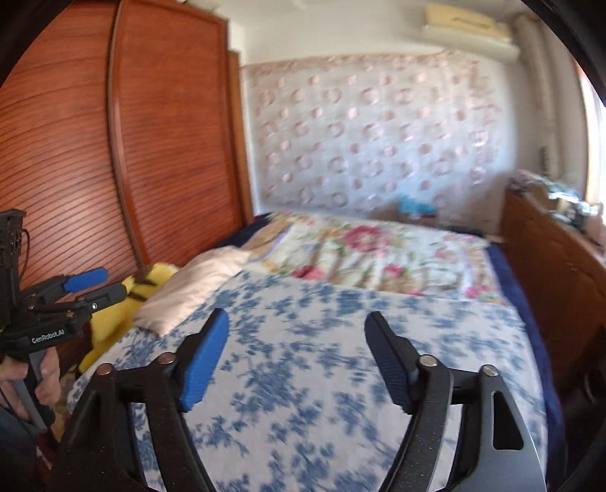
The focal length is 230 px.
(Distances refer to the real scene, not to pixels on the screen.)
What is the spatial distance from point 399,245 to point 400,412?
3.301 ft

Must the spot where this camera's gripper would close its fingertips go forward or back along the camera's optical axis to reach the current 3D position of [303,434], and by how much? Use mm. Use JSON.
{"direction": "forward", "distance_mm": 64}

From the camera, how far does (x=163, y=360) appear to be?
0.071 metres

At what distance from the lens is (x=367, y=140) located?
5.670 feet

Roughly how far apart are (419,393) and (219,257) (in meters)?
0.438

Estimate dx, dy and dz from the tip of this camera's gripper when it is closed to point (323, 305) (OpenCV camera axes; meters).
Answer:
(0.044, 0.056, 0.255)

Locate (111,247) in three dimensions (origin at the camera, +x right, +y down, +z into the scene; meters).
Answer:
(-0.694, -0.014, 0.679)

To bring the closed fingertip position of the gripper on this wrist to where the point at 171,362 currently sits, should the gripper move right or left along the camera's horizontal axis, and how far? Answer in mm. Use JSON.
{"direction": "left", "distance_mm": 48}

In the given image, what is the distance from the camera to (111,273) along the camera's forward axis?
0.684 metres

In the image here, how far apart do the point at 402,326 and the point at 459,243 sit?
1076 mm

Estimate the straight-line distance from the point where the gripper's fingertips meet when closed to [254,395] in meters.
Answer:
0.187

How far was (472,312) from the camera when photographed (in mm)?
309

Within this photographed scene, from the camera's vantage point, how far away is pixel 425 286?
79.7cm

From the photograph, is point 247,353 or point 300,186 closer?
point 247,353

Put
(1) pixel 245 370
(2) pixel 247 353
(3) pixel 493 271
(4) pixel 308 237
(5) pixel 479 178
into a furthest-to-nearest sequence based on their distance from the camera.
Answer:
(5) pixel 479 178
(4) pixel 308 237
(3) pixel 493 271
(2) pixel 247 353
(1) pixel 245 370

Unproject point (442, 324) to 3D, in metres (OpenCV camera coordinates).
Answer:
(0.233, 0.116, 0.306)

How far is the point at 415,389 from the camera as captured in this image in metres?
0.061

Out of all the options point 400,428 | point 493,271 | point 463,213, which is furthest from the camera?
point 463,213

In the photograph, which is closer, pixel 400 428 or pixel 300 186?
pixel 400 428

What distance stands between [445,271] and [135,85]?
150.7 centimetres

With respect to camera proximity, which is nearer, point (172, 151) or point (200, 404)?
point (200, 404)

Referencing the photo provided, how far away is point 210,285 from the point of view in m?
0.410

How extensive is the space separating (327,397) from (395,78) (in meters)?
2.077

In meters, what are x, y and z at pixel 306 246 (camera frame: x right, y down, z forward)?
(0.053, -0.024, 1.162)

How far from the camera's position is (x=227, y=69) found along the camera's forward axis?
39.33 inches

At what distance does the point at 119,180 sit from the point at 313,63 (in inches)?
71.79

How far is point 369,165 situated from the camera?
1824 mm
